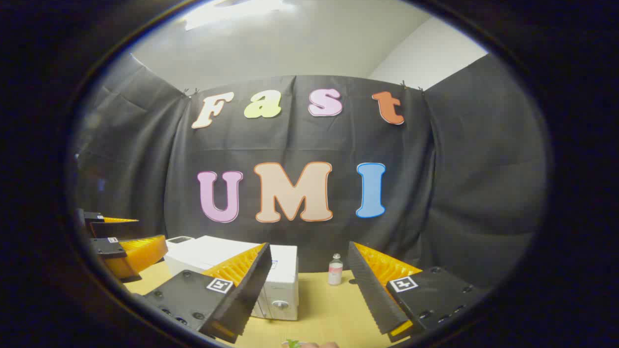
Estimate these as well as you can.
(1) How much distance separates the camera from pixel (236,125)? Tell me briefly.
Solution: Around 80.7 cm.
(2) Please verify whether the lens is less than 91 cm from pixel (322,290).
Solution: Yes.
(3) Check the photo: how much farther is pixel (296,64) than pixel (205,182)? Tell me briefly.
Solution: About 86.9 cm.
